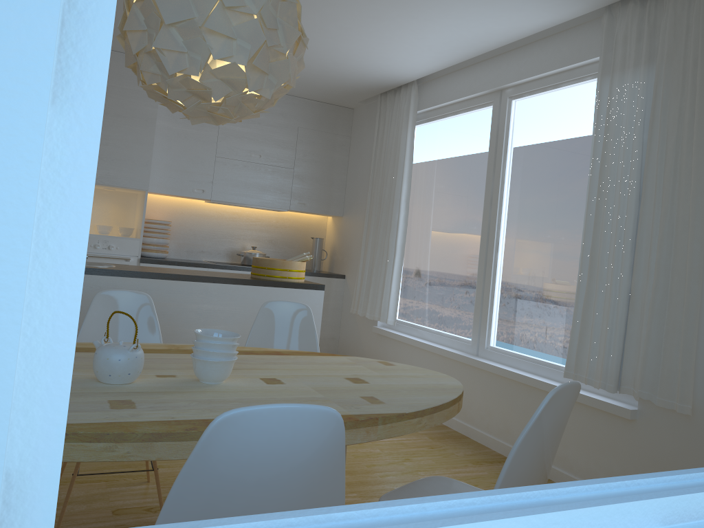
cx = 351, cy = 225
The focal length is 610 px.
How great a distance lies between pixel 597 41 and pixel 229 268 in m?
3.64

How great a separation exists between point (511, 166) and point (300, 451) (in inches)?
136

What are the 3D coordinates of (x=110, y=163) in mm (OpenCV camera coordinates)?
(-2069, -528, 5208)

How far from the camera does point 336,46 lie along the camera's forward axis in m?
4.54

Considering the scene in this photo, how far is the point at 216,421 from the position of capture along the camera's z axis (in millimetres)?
1066

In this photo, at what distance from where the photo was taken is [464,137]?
4791 mm

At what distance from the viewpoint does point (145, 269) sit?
389 cm

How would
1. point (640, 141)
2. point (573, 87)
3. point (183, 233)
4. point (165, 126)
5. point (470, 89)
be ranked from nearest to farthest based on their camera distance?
point (640, 141), point (573, 87), point (470, 89), point (165, 126), point (183, 233)

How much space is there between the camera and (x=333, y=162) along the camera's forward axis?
636 cm

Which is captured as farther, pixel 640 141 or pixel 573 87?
pixel 573 87

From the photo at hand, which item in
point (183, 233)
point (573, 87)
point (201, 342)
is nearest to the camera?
point (201, 342)

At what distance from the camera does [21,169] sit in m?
0.32

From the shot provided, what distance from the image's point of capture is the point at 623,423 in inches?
123

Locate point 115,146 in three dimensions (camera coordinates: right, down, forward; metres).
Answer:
(-2.03, -0.68, 5.23)

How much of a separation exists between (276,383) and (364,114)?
4503mm

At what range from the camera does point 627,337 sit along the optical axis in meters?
3.06

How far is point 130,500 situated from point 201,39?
204 cm

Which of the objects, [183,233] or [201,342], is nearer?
[201,342]

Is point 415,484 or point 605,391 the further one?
point 605,391

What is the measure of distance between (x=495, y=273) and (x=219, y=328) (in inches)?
75.4

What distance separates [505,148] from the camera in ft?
14.1

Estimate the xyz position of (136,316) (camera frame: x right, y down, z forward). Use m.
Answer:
(-1.04, 0.44, 2.92)

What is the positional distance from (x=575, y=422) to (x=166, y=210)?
4.21 meters
